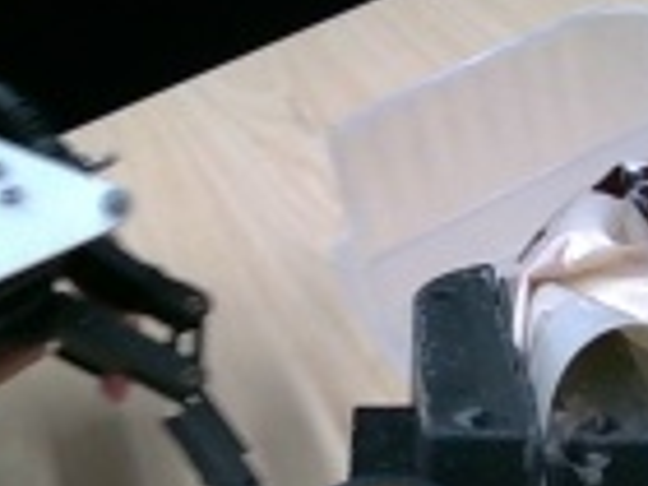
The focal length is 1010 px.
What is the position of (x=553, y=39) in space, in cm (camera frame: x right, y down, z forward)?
(8.2, -7.3, 35.7)

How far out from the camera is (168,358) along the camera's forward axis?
0.30 meters

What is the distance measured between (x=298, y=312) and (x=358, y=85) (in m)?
0.17

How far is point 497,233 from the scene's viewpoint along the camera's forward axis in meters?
0.34

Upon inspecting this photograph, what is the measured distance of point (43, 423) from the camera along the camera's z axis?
0.41m

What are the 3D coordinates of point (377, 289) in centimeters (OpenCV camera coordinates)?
(1.8, 1.6, 33.6)

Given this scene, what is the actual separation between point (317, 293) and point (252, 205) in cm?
7.6

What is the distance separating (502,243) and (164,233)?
0.653ft

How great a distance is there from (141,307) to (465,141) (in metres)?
0.13

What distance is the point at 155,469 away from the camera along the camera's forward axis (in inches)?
14.78

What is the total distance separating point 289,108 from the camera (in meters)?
0.54

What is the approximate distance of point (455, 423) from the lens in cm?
7.9

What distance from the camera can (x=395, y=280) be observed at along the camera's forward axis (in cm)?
33.4

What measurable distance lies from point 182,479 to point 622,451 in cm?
30.9

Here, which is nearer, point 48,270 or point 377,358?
point 48,270

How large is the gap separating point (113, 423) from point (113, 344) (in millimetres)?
112

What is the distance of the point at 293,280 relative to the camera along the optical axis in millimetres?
431

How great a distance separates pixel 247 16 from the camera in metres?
1.14

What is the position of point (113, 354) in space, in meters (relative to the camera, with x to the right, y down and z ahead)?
(-0.061, 0.032, 0.297)
